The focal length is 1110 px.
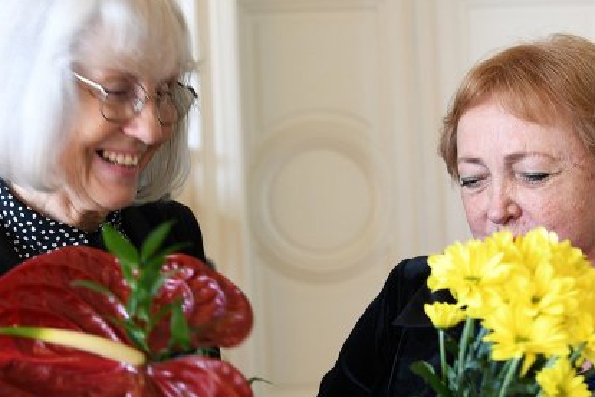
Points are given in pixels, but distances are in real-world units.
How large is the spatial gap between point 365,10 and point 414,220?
0.72m

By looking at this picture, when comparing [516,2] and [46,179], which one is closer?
[46,179]

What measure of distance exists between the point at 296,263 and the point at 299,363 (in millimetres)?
327

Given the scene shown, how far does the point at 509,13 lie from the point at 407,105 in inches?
18.8

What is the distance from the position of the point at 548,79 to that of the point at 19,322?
0.90 m

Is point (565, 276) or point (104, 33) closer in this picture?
point (565, 276)

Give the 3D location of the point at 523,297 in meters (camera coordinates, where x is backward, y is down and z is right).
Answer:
(-0.66, 0.06, 0.13)

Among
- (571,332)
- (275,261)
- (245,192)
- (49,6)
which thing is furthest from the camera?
(275,261)

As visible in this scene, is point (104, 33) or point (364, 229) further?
point (364, 229)

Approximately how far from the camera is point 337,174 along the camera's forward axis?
373cm

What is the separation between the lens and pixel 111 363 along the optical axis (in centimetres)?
64

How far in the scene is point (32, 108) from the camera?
40.3 inches

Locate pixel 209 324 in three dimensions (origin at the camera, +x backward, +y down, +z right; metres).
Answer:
(-0.67, 0.08, -0.05)

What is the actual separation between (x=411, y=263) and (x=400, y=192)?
229 centimetres

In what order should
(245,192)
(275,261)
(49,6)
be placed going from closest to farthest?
(49,6), (245,192), (275,261)

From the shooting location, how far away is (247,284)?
3099 millimetres

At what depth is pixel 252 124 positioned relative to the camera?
3.68m

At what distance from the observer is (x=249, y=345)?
11.3 ft

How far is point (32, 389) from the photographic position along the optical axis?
619 millimetres

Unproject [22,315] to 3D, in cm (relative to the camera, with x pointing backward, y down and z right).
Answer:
(-66, 7, -16)

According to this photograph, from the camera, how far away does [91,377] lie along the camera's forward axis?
25.0 inches

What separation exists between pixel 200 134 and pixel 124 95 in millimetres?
2024

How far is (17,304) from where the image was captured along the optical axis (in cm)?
66
